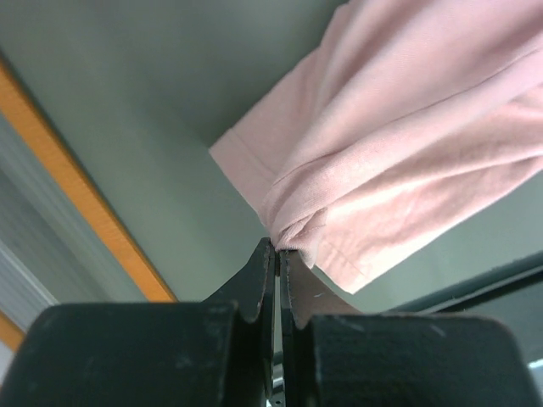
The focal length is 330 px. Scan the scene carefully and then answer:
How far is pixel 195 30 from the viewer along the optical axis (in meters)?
0.254

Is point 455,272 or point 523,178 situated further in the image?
point 455,272

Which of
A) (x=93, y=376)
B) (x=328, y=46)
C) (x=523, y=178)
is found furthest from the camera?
(x=523, y=178)

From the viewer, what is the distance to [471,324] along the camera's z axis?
3.3 centimetres

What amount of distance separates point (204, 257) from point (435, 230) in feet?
0.757

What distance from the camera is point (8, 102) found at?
24.9 centimetres

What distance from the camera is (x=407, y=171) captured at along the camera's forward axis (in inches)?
11.56

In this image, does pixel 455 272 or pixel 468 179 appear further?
pixel 455 272

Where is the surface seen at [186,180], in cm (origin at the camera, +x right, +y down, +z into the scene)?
(-8.1, -2.2, 30.0)

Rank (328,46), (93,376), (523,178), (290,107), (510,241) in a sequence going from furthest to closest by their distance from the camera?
(510,241)
(523,178)
(290,107)
(328,46)
(93,376)

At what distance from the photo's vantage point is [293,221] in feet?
0.448

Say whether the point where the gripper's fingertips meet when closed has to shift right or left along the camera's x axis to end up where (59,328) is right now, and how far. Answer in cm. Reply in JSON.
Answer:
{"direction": "left", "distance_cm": 2.3}

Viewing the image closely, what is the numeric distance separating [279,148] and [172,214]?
12.0 centimetres

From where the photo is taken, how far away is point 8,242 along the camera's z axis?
0.310 meters

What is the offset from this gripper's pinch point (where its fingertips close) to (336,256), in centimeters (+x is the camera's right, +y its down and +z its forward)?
(5.9, 3.2, 17.7)

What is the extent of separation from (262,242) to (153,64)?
200 millimetres

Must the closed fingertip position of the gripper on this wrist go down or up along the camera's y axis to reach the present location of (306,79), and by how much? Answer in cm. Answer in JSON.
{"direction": "up", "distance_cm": 11.9}

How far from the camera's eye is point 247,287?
8.9 centimetres

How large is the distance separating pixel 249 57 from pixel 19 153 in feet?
0.691

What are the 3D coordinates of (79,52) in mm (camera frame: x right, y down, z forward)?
(-153, -118, 256)

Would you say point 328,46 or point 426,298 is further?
point 426,298

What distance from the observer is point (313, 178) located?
149 millimetres

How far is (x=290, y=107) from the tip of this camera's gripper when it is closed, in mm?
158

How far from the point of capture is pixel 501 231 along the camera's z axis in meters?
0.336

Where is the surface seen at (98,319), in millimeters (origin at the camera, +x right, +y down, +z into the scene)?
(-18, 12, 34)

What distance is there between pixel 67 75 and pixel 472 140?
34.4 cm

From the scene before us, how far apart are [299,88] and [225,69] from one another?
0.204 ft
